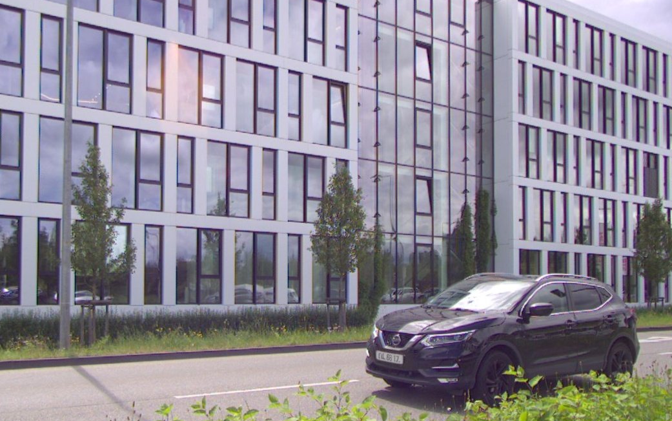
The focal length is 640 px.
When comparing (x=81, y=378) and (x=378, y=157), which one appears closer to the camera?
(x=81, y=378)

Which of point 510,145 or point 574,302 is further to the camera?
point 510,145

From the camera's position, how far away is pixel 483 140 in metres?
40.1

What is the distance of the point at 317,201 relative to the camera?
24.2m

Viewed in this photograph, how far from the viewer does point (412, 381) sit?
912 centimetres

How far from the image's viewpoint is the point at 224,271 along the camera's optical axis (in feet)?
84.9

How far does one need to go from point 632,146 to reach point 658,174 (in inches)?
144

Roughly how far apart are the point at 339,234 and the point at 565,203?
22.5 meters

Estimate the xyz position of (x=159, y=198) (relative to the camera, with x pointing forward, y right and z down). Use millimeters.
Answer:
(24375, -6935, -500)

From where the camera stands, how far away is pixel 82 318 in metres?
21.0

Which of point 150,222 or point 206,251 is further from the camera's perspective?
point 206,251

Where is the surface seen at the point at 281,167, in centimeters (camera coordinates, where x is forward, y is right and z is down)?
(2820, -246, -181)

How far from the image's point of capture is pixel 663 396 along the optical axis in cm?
648

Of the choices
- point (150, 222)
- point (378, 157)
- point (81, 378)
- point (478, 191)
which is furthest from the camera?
point (478, 191)

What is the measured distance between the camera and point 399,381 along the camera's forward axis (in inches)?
358

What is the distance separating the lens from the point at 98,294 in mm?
18375

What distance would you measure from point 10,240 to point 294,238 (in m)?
12.2

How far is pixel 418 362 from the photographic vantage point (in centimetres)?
855

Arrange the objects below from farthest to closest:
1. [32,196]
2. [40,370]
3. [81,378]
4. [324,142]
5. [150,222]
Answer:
1. [324,142]
2. [150,222]
3. [32,196]
4. [40,370]
5. [81,378]

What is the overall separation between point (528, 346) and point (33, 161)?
1864 centimetres

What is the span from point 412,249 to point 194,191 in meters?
14.0

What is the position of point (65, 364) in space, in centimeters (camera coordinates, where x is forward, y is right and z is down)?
(959, -434, 236)

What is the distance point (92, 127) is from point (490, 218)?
24.4 meters
